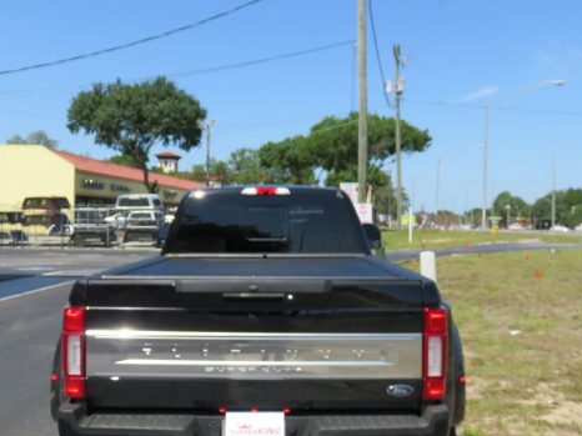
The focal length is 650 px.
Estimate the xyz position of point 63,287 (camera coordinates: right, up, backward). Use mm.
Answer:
(-5128, -1573, -14377)

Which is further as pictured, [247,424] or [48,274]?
[48,274]

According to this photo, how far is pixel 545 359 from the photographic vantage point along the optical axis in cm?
717

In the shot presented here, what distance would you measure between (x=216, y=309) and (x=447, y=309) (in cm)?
109

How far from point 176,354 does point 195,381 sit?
148 millimetres

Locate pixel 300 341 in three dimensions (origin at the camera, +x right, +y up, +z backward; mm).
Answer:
(41, -552, -2876)

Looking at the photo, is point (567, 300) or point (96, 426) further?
point (567, 300)

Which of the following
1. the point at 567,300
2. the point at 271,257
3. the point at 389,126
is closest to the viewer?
the point at 271,257

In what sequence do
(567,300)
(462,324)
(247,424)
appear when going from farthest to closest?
1. (567,300)
2. (462,324)
3. (247,424)

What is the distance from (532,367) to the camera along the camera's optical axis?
677 centimetres

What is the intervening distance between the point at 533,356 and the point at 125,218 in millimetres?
28003

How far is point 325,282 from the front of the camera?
9.45 feet

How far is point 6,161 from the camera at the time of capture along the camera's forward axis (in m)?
47.9

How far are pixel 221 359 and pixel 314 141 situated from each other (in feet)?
186

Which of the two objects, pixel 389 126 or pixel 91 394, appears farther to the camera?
pixel 389 126

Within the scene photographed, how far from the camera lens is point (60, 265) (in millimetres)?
20793

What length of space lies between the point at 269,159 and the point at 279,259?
65.3 m

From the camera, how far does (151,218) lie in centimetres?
3250

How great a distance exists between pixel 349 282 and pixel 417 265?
16991 millimetres

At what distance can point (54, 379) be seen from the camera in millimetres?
3070

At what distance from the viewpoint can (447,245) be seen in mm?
32425

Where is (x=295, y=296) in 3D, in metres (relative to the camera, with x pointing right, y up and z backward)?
(0.02, -0.35, -2.88)

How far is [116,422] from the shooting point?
2848 millimetres
